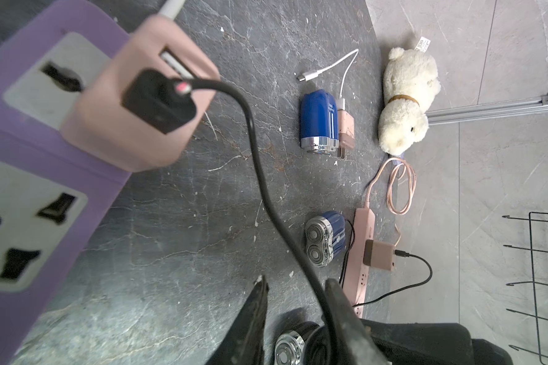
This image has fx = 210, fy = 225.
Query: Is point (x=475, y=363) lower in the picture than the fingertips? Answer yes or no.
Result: Yes
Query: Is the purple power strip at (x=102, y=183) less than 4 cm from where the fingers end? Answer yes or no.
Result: No
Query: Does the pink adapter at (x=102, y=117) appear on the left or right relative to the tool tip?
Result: Left
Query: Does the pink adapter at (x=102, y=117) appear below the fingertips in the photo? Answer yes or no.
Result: No
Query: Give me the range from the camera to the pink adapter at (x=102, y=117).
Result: 5.1 cm
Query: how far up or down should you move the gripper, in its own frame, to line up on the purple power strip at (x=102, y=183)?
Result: Up by 4.7 cm
